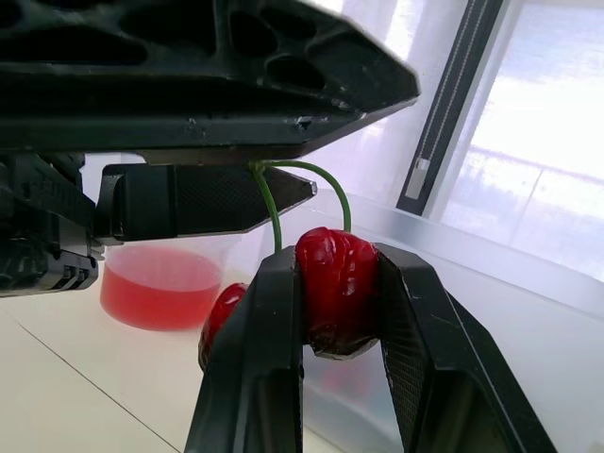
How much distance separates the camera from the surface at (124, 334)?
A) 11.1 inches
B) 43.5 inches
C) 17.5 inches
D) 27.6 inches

C)

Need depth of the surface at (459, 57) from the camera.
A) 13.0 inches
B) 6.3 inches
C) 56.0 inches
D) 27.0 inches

D)

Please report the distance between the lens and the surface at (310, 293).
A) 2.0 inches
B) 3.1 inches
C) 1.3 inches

B)

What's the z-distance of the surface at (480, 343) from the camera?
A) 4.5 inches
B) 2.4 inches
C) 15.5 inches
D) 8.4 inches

B)

